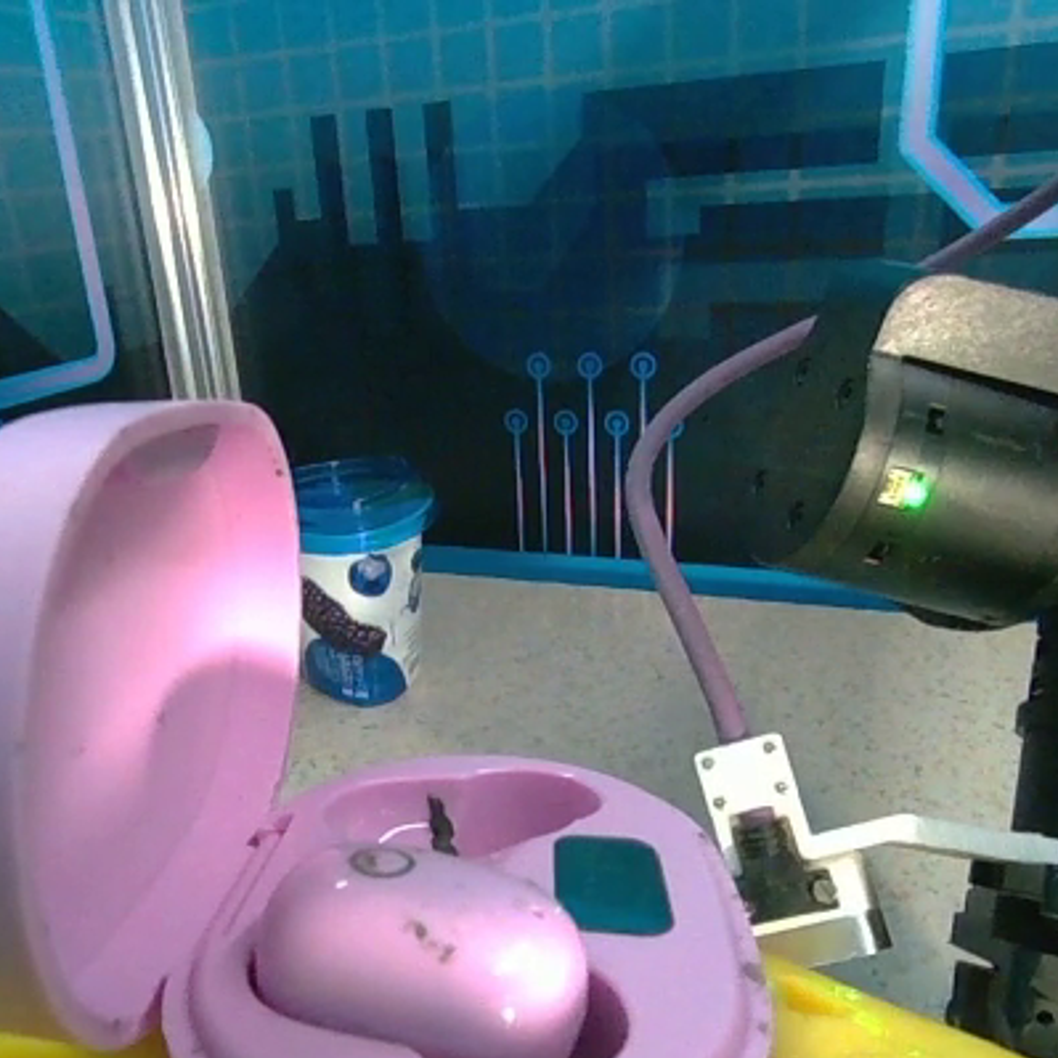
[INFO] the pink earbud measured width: 0.013 m.
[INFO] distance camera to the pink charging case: 0.082 m.
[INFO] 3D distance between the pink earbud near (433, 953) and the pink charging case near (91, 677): 0.036 m.
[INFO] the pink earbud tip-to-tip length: 0.023 m.
